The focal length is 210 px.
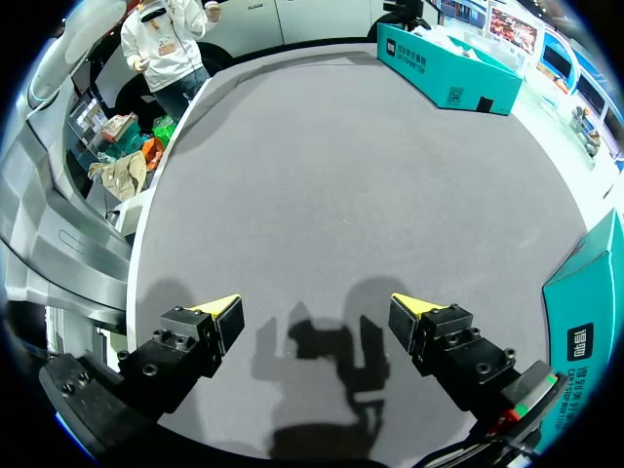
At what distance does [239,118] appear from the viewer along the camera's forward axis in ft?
1.275

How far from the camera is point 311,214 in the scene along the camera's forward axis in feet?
0.820

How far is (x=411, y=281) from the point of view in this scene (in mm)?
197

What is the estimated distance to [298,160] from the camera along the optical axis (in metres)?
0.297

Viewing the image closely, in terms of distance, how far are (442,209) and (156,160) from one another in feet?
7.190

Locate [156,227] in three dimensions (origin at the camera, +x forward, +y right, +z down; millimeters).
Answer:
(280, -277, 6)

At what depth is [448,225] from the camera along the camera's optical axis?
0.722ft

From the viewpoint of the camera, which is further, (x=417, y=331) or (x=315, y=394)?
(x=315, y=394)

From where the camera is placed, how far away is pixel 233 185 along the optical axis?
0.956 ft

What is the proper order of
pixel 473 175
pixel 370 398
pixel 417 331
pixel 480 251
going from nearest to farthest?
pixel 417 331 < pixel 370 398 < pixel 480 251 < pixel 473 175

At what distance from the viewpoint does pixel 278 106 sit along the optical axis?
1.270 ft

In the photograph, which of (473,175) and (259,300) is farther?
(473,175)

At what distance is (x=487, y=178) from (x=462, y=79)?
22.8 cm

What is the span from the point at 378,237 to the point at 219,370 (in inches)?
9.45

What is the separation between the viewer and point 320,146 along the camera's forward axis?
306mm

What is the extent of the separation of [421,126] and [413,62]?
220 millimetres

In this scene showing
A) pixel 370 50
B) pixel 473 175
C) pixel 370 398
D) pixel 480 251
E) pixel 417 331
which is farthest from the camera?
pixel 370 50

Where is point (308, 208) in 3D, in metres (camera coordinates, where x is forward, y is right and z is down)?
(0.255, -0.010, -0.020)

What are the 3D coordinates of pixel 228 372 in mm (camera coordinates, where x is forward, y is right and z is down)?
(170, -97, 165)

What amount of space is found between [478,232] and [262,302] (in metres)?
0.278

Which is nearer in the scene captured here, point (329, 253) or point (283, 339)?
point (283, 339)

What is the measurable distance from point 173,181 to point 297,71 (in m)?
0.460

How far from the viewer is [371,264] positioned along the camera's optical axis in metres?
0.212
